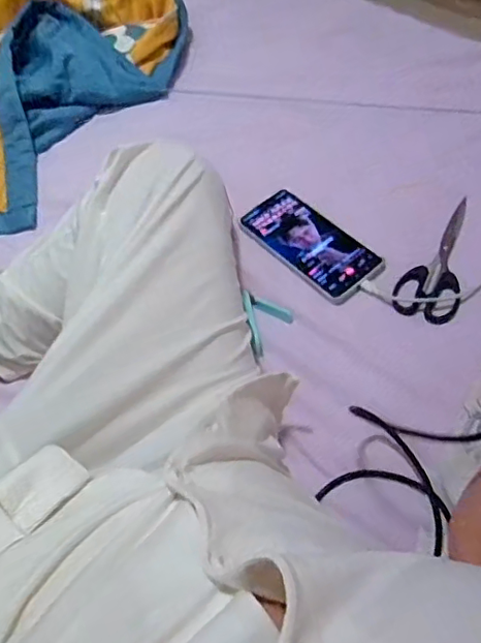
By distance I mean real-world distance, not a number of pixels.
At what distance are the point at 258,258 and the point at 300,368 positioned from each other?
0.14 meters

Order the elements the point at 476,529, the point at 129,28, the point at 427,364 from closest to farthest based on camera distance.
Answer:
the point at 476,529 → the point at 427,364 → the point at 129,28

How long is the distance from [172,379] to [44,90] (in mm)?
522

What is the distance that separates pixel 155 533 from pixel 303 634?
0.299ft

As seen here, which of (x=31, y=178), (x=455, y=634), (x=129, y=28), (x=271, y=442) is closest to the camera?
(x=455, y=634)

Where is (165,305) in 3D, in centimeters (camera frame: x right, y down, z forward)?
(-6.2, -1.4, 49.2)

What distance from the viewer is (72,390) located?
0.43 metres

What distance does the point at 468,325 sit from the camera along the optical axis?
561 millimetres

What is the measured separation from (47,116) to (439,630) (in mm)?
775

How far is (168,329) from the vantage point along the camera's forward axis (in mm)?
489

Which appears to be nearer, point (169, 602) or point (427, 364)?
point (169, 602)

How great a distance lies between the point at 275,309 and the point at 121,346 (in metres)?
0.19

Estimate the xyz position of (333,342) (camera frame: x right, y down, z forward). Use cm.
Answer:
(9.4, 2.1, 57.9)

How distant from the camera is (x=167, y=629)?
0.24 meters

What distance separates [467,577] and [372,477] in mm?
234

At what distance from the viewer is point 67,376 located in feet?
1.40

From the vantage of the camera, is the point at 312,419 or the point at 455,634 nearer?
the point at 455,634

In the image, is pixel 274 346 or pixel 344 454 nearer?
pixel 344 454

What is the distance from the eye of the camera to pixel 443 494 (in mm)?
479

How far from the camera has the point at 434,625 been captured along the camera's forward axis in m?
0.24

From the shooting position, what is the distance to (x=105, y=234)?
54.9cm

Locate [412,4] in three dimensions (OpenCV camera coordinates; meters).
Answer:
(0.682, -1.254, 2.263)

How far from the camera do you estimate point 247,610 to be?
225 millimetres
